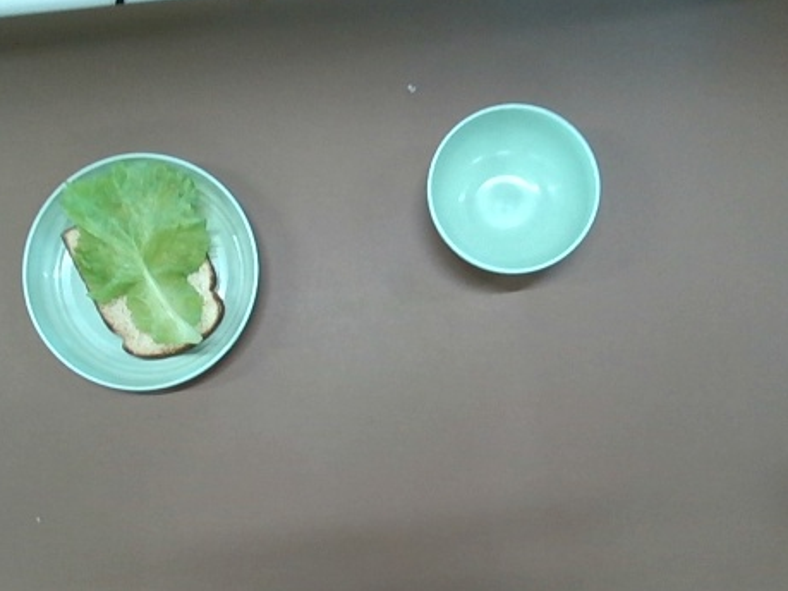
The green bowl seen at (512, 184) is at a depth of 55.9 cm.
The range from the camera to the green plate seen at (66, 318) is 56.4 cm.
The green bowl seen at (512, 184) has a width of 13.3 cm.
